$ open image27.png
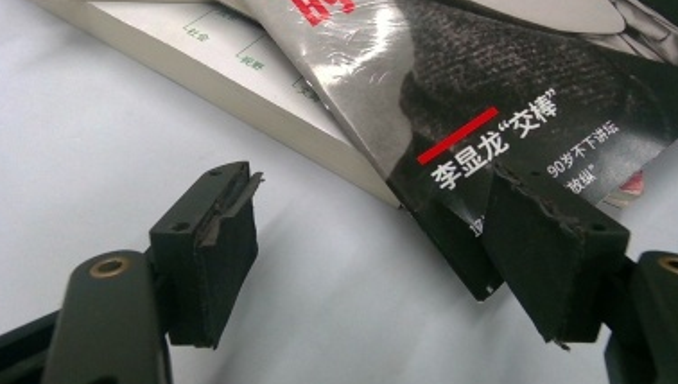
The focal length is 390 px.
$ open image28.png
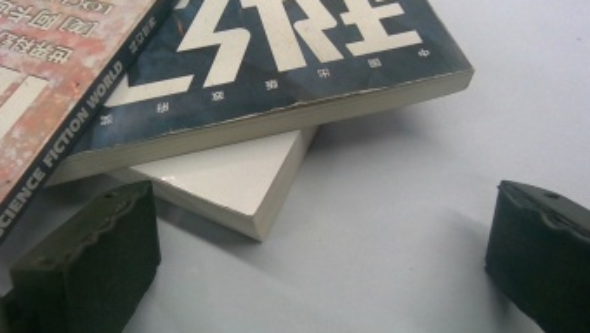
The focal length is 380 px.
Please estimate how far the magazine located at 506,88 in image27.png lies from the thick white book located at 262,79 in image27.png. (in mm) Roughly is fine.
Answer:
77 mm
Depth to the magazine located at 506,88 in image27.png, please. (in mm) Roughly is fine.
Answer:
121 mm
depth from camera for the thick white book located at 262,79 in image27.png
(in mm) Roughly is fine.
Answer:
125 mm
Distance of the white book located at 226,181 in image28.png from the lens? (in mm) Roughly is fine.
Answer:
88 mm
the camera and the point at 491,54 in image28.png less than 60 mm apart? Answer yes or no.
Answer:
no
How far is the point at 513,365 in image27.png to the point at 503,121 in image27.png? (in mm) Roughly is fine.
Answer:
69 mm
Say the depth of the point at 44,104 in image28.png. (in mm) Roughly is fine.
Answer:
80 mm
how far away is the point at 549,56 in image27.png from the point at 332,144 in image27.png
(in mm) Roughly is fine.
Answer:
78 mm
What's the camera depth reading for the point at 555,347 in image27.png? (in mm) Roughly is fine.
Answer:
106 mm
